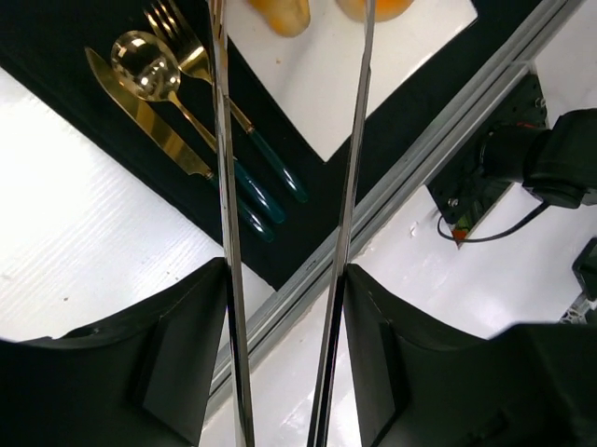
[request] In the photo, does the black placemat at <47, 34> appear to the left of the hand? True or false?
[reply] true
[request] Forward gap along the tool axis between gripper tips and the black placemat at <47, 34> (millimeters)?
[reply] 146
